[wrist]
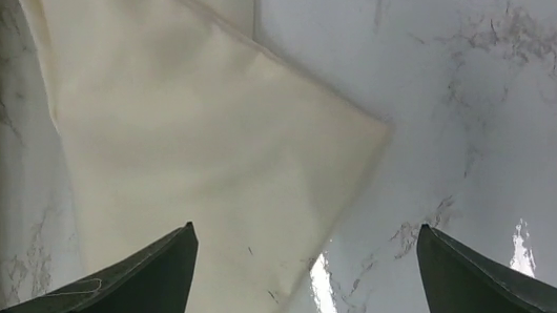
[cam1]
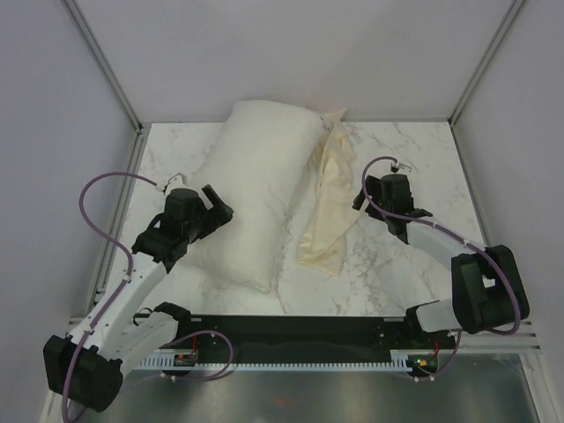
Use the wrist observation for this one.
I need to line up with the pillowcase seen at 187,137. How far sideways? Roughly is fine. left by 6 centimeters
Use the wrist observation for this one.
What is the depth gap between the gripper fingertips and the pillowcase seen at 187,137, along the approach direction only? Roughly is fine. 8 centimeters
